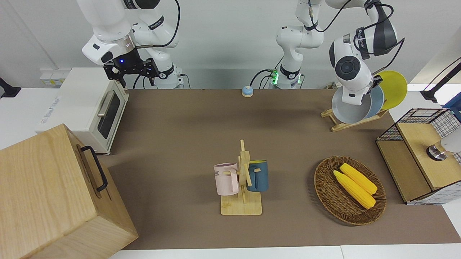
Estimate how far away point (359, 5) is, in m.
0.738
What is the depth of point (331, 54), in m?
0.740
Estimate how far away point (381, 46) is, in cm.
65.1
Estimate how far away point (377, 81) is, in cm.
84.6
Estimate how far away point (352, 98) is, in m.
0.786
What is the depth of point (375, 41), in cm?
65.1
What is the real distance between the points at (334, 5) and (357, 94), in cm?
32.7
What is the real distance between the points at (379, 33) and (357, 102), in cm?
23.2
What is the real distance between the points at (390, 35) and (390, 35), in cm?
0.1
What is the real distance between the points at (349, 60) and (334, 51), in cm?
8.4
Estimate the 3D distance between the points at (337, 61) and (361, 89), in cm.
15.9
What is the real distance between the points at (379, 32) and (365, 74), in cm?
11.9
